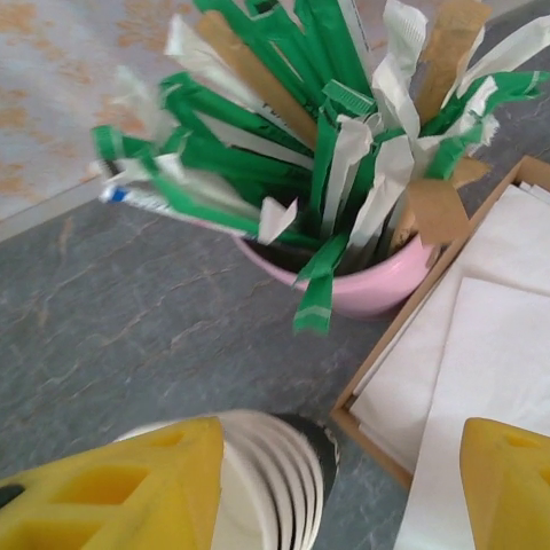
Which half of the photo should I crop off to keep the green packet at column 513, row 86, left or right?
=> left
If the camera focused exactly on the green packet at column 513, row 86, would the pink cup at column 376, row 281 be blurred because it lies behind the focus or in front of the focus?
=> behind the focus
If someone wrongly assumed the green packet at column 513, row 86 and the pink cup at column 376, row 281 were equally far from the camera, would they underestimate or overestimate how big the pink cup at column 376, row 281 is compared with the green packet at column 513, row 86?
=> underestimate
After turning this image a quarter turn counterclockwise, is the pink cup at column 376, row 281 above or below the green packet at column 513, row 86?
=> below
Scanning the photo bottom row first and moving up, which gets encountered earlier, the green packet at column 513, row 86 or the pink cup at column 376, row 281?
=> the pink cup
